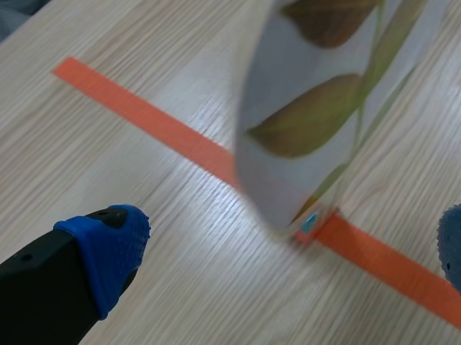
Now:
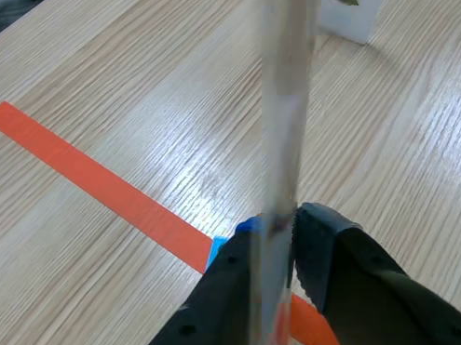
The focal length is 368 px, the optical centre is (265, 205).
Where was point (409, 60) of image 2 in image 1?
[458, 8]
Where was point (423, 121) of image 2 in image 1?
out of view
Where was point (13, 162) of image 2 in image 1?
[83, 111]
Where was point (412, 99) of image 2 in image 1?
out of view
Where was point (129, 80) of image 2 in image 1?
[186, 33]
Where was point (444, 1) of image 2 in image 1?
out of view
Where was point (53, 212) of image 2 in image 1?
[123, 155]
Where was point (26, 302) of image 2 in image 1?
hidden
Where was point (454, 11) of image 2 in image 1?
out of view
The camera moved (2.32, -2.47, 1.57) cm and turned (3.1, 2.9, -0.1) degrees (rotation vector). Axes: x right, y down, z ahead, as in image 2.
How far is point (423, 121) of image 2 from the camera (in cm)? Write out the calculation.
In image 1: out of view, so can't triangulate
Estimated depth ≈ 24.0 cm
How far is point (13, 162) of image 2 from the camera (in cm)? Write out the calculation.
In image 1: (83, 111)
Lens distortion: small
With the camera's turn undone = (83, 111) rotated by (-3.1, -2.9, 0.1) degrees = (62, 129)
Disparity in x = 62 - 13 = 49 px
Pixels from centre = 62 - 265 = -203 px
Depth = (focal length × move right - pixels from centre × move ahead) / disparity = (368 × 2.32 - (-203) × 1.57) / 49 = (853.76 - (-318.71)) / 49 = 1172.47 / 49 = 23.9 cm
